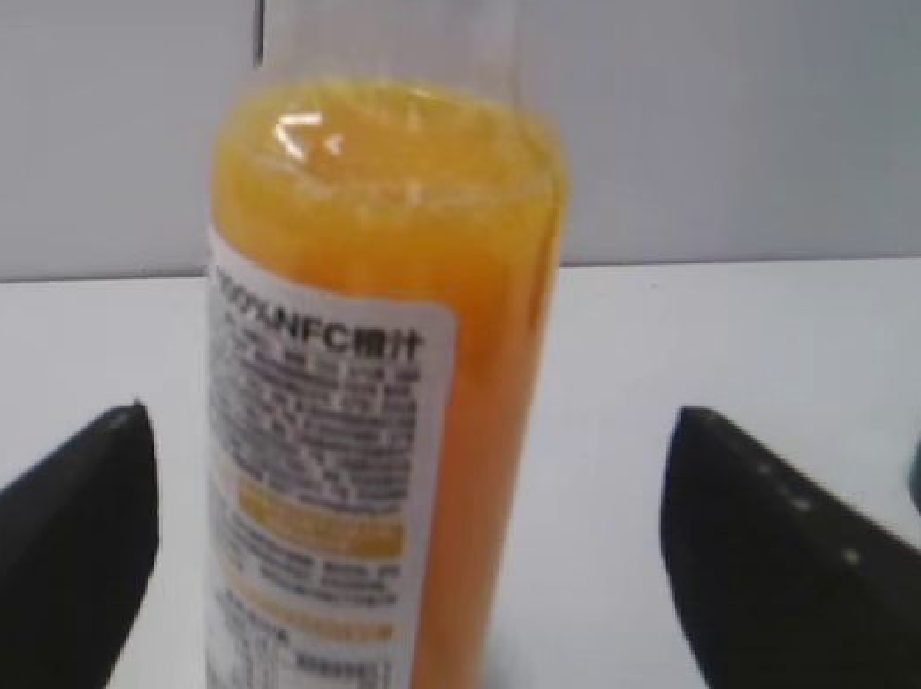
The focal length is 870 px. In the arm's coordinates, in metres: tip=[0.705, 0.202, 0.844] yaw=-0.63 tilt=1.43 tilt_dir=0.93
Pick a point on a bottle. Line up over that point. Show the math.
Bottle: pixel (380, 371)
Spot straight below the gripper: (405, 465)
Error right in the picture ≈ -0.004 m
Error up in the picture ≈ -0.003 m
Picture right, in the arm's axes = (cos(yaw), sin(yaw)) = (cos(-0.63), sin(-0.63)) = (0.808, -0.589)
Picture up, in the arm's axes = (-sin(yaw), cos(yaw)) = (0.589, 0.808)
Move = error right × picture right + error up × picture up = -0.004 × (0.808, -0.589) + (-0.003) × (0.589, 0.808) = (-0.005, 0.000) m
New position = tip + move = (0.705, 0.202) + (-0.005, 0.000) = (0.700, 0.202) m
Length of the move = √((-0.005)² + 0.000²) = 0.005 m
Lined up already (within 0.02 m)? 0.005 < 0.02, so yes
